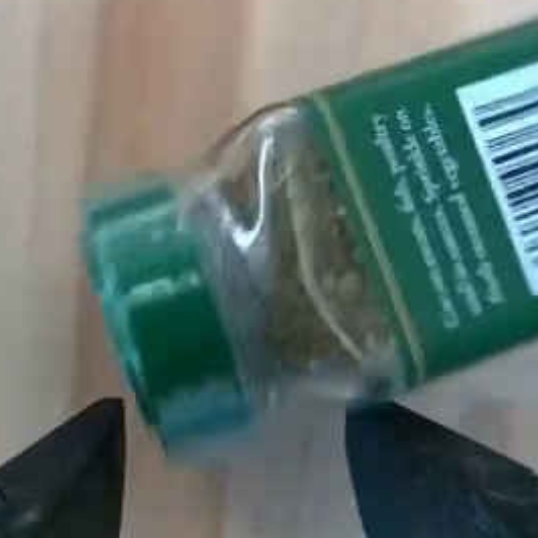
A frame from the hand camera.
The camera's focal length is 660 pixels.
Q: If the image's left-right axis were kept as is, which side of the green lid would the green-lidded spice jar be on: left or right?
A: right
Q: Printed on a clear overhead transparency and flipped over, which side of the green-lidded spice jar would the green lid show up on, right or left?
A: right
